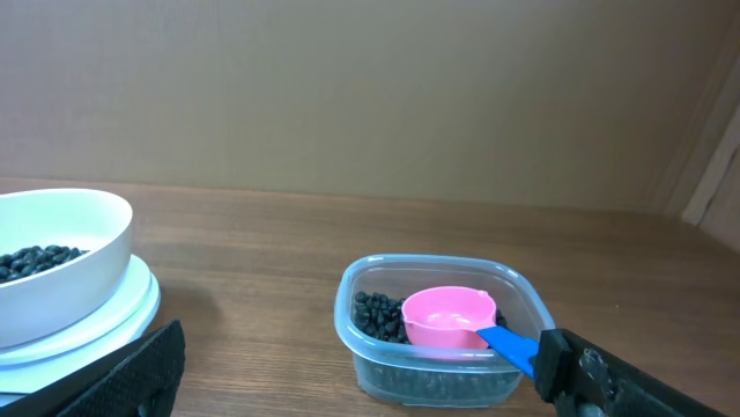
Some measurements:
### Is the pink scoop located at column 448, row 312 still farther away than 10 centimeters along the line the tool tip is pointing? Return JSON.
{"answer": true}

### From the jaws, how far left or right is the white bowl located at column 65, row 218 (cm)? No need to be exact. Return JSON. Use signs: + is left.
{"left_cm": 29}

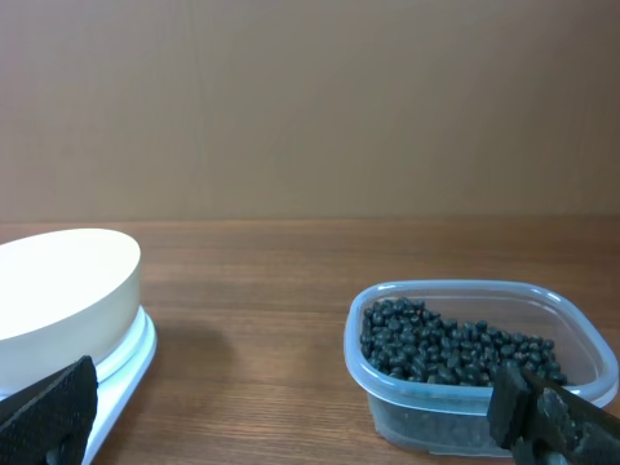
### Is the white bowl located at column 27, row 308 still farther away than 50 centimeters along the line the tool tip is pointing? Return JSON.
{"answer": false}

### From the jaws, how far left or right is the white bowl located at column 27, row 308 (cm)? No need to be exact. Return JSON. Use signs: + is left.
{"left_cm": 25}

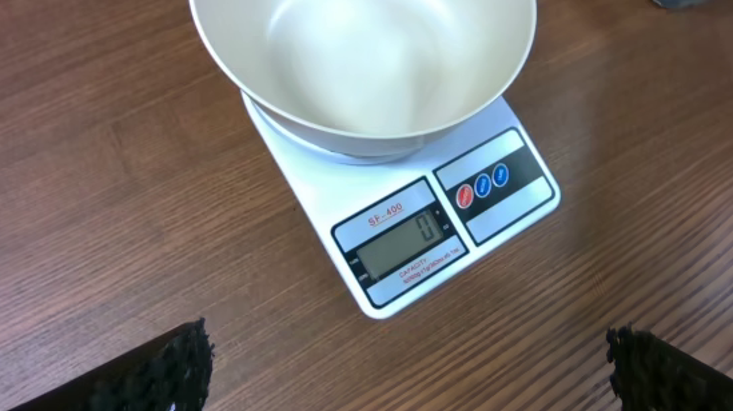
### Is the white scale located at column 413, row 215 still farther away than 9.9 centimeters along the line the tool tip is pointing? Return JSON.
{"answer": true}

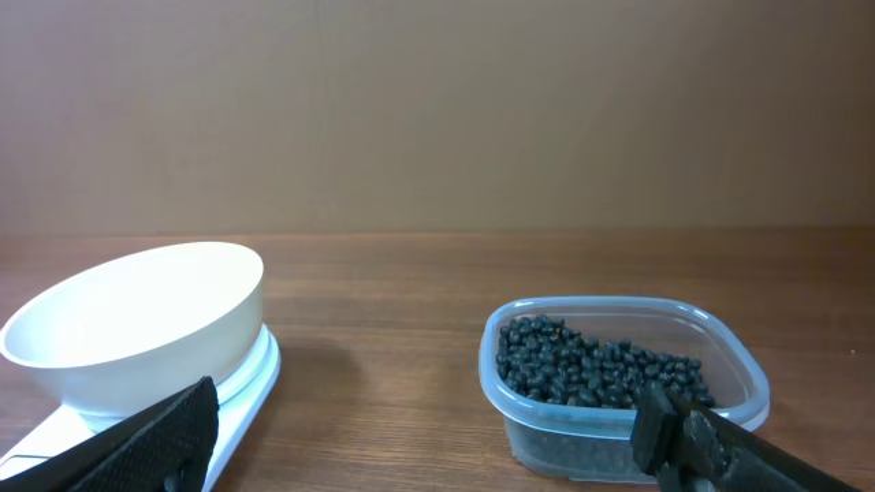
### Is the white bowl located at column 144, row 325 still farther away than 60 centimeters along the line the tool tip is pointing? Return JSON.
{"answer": false}

